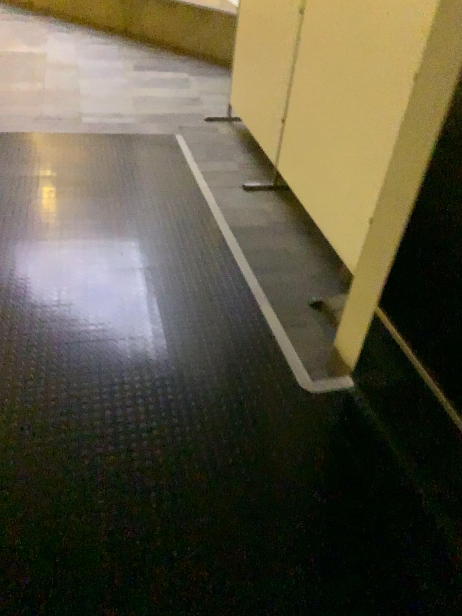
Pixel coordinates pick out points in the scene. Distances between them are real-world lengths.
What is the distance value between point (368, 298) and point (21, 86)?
12.2 ft

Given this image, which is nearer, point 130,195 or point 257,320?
point 257,320

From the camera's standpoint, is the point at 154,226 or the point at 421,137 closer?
the point at 421,137

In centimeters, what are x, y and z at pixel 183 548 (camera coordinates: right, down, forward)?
(-12, 62, 130)

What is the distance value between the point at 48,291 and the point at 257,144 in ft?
7.27

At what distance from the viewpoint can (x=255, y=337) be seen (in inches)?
79.7

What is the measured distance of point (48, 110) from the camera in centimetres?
400

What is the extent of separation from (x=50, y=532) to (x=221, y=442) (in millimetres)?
538

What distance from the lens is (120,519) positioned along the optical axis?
137 centimetres

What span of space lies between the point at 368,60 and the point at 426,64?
104cm

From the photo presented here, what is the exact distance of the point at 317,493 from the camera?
4.85 feet

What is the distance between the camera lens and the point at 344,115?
245 cm

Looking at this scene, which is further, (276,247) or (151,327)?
(276,247)

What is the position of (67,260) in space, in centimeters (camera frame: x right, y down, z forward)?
(-75, -19, 236)

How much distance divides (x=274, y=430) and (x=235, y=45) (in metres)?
3.31

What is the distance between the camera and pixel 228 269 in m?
2.42

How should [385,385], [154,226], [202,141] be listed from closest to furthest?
[385,385]
[154,226]
[202,141]

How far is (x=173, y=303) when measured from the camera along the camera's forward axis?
7.09ft

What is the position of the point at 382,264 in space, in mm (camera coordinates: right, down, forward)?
(490, -118, 1652)

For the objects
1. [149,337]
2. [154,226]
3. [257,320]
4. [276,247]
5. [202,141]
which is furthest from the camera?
[202,141]

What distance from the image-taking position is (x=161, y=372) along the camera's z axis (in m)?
1.82

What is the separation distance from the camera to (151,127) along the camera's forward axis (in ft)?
13.1

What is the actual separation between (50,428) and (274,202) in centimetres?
218
